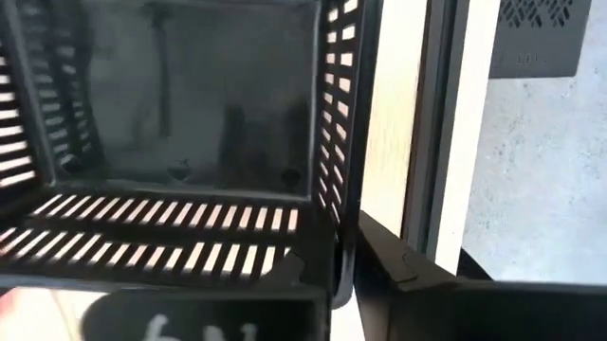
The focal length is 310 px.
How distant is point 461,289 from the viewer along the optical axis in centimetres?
4.4

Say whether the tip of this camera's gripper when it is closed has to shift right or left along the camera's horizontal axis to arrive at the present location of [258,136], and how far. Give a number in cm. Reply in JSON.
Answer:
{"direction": "left", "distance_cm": 3.4}

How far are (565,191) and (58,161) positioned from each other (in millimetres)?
1446

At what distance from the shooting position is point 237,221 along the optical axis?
13.8 cm

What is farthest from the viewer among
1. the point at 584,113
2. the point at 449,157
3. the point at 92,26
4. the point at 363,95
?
the point at 584,113

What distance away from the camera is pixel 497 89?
101.4 cm

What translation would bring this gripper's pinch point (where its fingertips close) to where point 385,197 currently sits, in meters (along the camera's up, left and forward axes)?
(0.004, -0.032, 0.058)

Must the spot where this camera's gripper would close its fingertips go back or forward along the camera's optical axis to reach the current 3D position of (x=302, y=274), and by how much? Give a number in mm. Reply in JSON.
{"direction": "back", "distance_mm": 48}

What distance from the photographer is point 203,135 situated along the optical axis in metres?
0.146

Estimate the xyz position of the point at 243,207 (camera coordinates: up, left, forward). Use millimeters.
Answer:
(-18, 31, 147)

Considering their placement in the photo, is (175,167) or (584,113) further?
(584,113)

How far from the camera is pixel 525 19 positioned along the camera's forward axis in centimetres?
42.1

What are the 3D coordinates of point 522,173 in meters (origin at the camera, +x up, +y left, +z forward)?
(-0.009, -0.771, 1.095)

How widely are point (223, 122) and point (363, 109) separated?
83 millimetres

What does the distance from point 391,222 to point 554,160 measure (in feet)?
4.061

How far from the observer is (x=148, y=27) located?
132 millimetres

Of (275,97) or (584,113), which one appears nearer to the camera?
(275,97)

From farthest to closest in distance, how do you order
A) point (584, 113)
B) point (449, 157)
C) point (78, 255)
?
point (584, 113) > point (449, 157) > point (78, 255)

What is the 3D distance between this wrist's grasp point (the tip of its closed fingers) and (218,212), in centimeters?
6.2

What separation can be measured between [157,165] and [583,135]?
138.5cm

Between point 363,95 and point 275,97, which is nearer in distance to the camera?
point 363,95

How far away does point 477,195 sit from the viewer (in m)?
1.116

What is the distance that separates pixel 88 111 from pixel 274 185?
3.69 inches

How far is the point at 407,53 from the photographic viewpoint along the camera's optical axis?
149 millimetres

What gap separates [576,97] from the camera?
1.024m

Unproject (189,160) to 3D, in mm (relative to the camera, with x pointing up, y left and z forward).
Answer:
(5, 58, 149)

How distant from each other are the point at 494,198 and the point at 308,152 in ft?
3.920
